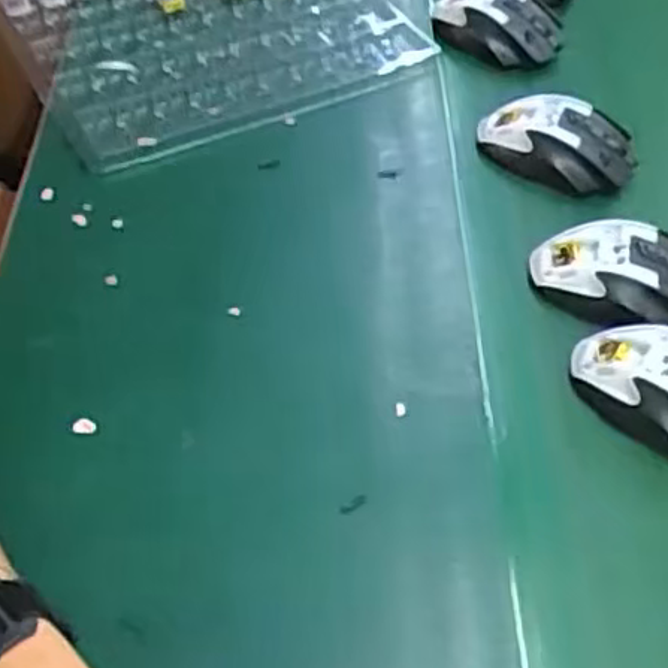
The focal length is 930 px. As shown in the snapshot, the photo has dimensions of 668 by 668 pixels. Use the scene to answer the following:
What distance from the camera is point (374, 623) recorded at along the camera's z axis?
466 millimetres

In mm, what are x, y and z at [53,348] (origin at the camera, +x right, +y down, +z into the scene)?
(-164, 8, 549)

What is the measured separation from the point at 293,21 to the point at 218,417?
16.00 inches

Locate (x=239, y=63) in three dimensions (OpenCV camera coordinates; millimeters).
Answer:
(-75, -216, 732)

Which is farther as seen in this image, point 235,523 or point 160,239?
point 160,239

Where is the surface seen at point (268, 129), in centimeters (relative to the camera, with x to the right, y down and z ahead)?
(-4.8, -15.1, 67.9)

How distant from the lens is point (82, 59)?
2.365 ft

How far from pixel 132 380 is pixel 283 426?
93 millimetres

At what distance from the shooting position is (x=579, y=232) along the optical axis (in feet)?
2.023

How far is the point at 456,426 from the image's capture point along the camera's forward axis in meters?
0.532

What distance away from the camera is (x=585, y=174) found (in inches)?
26.60

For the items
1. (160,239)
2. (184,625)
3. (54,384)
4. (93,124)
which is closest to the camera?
(184,625)

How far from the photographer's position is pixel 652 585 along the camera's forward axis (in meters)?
0.856

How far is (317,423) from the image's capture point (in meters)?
0.522

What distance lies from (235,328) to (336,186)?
14.5cm

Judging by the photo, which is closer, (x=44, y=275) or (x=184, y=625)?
(x=184, y=625)

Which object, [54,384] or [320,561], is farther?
[54,384]

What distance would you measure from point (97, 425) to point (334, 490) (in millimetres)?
135

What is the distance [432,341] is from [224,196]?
178mm

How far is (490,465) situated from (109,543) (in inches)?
8.07

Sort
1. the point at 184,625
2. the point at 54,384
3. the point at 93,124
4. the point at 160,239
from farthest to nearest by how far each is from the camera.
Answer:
the point at 93,124, the point at 160,239, the point at 54,384, the point at 184,625

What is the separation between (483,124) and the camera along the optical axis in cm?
70.6

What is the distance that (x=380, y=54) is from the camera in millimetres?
769
